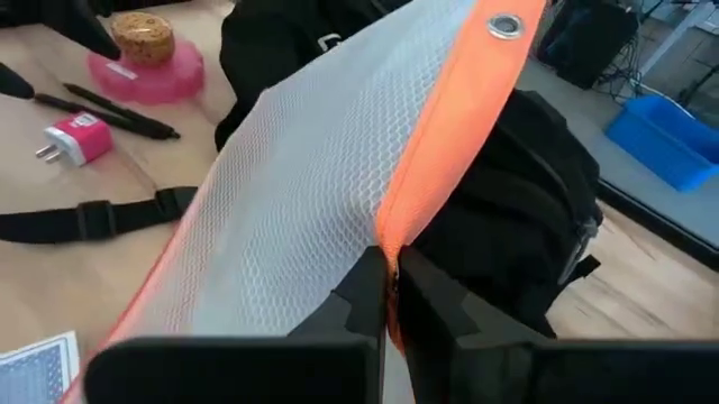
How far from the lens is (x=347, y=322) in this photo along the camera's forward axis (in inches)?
2.46

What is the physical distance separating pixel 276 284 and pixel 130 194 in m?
0.27

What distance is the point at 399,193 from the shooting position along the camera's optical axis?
11.1cm

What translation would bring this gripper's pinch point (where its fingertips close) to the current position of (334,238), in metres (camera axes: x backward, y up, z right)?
(-0.017, 0.006, -0.019)

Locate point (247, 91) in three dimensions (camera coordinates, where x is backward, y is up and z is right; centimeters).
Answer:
(-36.6, 11.3, -11.3)

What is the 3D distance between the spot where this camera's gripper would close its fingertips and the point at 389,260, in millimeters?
15

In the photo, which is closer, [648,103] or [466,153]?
[466,153]

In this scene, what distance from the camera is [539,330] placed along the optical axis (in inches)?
12.64

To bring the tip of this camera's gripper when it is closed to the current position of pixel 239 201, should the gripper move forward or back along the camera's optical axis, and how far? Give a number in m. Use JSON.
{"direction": "forward", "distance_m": 0.065}

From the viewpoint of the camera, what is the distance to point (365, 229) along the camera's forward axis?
119mm

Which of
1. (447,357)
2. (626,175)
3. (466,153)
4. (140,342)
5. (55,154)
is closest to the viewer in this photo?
(140,342)

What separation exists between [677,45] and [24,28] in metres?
3.47

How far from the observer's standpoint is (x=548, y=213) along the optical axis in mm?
270

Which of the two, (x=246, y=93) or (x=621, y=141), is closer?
(x=246, y=93)

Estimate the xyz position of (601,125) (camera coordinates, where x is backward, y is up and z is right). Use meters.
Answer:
(-2.250, 0.489, 1.507)

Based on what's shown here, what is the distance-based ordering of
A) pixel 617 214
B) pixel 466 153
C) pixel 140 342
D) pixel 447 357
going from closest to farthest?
pixel 140 342 < pixel 447 357 < pixel 466 153 < pixel 617 214

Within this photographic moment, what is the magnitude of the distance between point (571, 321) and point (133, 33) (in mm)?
545

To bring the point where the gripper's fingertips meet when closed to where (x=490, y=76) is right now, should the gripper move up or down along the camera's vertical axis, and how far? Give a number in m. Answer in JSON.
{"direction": "up", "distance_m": 0.061}

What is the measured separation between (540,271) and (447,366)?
249mm

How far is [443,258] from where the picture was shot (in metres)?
0.28

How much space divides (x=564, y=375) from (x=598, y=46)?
10.016 feet

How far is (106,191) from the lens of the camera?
0.33m

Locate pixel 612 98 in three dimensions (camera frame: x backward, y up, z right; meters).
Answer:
(-2.563, 0.749, 1.799)

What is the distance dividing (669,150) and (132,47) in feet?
8.27

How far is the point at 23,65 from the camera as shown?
409 mm

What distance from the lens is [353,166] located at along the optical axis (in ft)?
0.43

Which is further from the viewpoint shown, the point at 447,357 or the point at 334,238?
the point at 334,238
